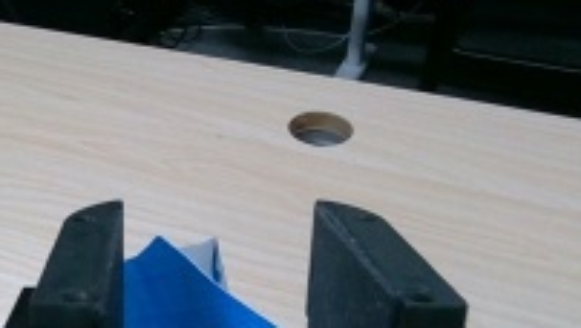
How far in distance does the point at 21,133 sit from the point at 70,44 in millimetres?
162

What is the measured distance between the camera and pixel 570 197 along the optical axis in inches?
18.11

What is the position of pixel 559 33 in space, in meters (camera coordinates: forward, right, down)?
(1.165, 0.434, -0.213)

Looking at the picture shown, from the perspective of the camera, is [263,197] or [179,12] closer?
[263,197]

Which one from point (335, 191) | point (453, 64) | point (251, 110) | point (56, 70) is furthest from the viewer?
point (453, 64)

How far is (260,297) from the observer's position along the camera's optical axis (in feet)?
1.182

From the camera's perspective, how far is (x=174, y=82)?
0.557m

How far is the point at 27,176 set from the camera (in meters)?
0.434

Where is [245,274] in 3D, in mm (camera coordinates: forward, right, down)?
(375, -27, 67)

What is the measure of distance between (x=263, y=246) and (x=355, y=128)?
0.512ft

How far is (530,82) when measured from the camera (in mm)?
1143

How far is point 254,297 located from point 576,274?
189 millimetres

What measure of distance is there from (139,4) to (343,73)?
2.244 ft

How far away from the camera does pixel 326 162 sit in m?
0.473

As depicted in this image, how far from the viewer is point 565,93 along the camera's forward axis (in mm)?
1136

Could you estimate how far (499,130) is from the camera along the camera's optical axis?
0.523 m

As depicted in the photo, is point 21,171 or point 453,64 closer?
point 21,171

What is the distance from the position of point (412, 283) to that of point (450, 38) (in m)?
1.145

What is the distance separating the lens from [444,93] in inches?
47.15

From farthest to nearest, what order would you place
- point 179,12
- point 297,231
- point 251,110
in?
1. point 179,12
2. point 251,110
3. point 297,231

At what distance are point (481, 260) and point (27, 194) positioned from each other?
301 millimetres

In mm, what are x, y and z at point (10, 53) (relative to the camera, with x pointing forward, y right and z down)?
(587, -276, -111)

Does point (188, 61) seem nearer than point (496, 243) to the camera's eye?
No
